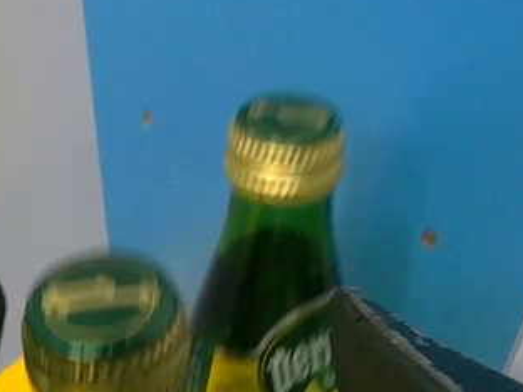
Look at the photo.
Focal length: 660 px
- From where this photo was taken, how far away is the green Perrier bottle at (262, 389)?
- 0.175 metres
- What would you say the width of the cap at (284, 154) is?
- 0.026 metres
- How far do you reckon the cap at (284, 154) is from the green Perrier bottle at (262, 389)?
- 0.066 metres
- The cap at (284, 154) — depth?
- 0.146 metres
